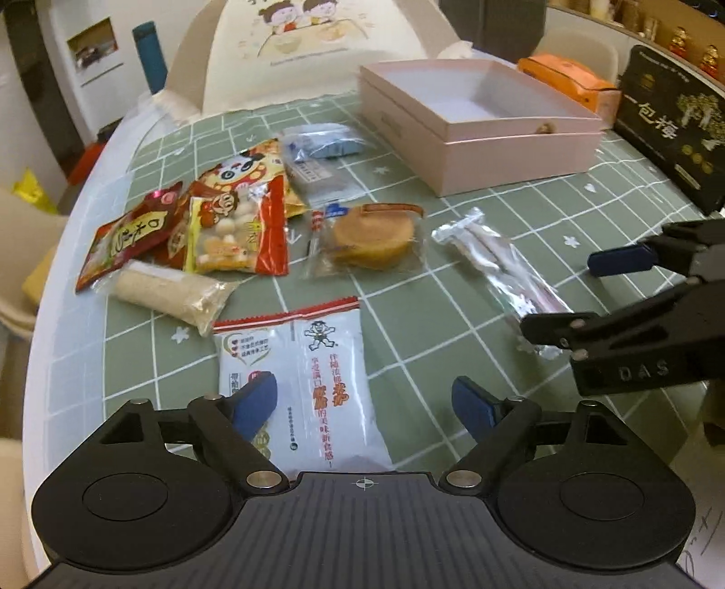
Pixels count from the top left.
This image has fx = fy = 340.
What is the true 3D distance from the white rice-cracker packet seen at (299,384) to pixel (402,111), in inches? A rough figure will do.
10 inches
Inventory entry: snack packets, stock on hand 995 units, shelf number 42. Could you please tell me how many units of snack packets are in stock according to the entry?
There are 995 units in stock.
the white rice-cracker packet seen at (299,384) further than 5 inches from cam
Return a boolean.
true
please estimate depth for pixel (496,235)
Use inches. A rough figure will do.
9 inches
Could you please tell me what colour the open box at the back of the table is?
The open box is pale pink.
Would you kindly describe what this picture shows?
A black gripper reaches over a table with a green checked cloth, where several packaged snacks lie near an open box, while another gripper is visible at the right.
